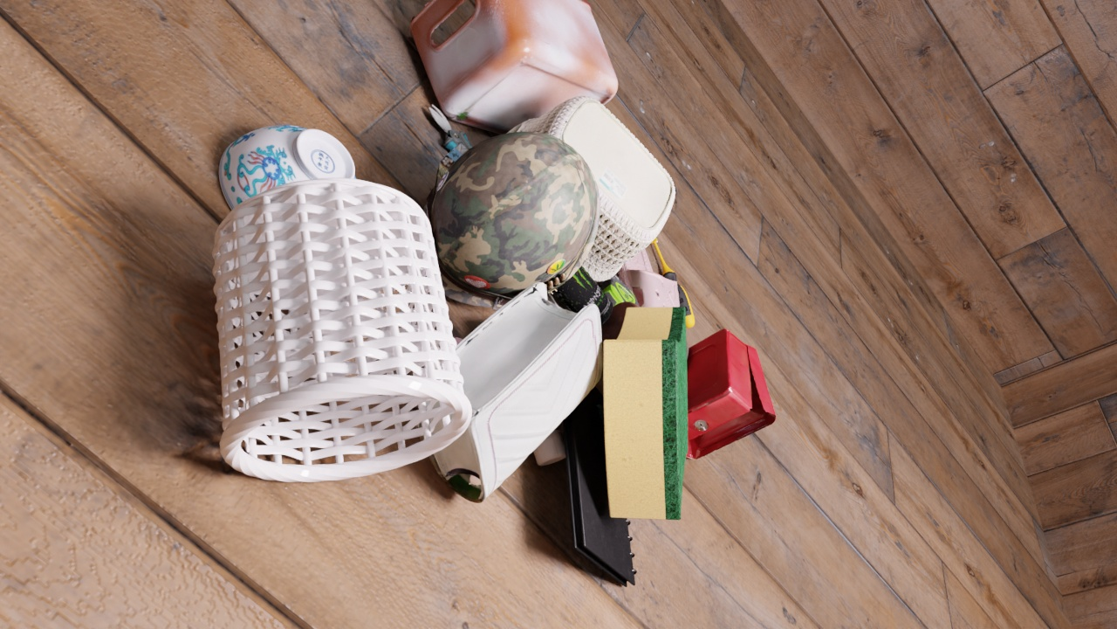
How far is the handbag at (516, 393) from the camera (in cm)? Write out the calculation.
Edges: (595, 305), (435, 466)
Actual size parallel to the image plane ≈ 22.9 cm
Size in pixels = √((595 − 435)² + (466 − 305)²) = 227 px
Focal length ≈ 800 px
Distance from the camera = focal length × actual size ÷ size in pixels = 800 × 22.9 ÷ 227 = 80.7 cm
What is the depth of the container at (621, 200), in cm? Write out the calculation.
Edges: (563, 103), (643, 250)
Actual size parallel to the image plane ≈ 23.0 cm
Size in pixels = √((643 − 563)² + (250 − 103)²) = 167 px
Distance from the camera = focal length × actual size ÷ size in pixels = 800 × 23.0 ÷ 167 = 110.2 cm
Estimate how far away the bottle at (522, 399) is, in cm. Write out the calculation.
Edges: (502, 319), (501, 482)
Actual size parallel to the image plane ≈ 18.9 cm
Size in pixels = √((502 − 501)² + (482 − 319)²) = 163 px
Distance from the camera = focal length × actual size ÷ size in pixels = 800 × 18.9 ÷ 163 = 92.8 cm
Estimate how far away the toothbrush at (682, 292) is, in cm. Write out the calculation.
Edges: (653, 242), (694, 325)
Actual size parallel to the image plane ≈ 15.8 cm
Size in pixels = √((694 − 653)² + (325 − 242)²) = 93 px
Distance from the camera = focal length × actual size ÷ size in pixels = 800 × 15.8 ÷ 93 = 135.9 cm
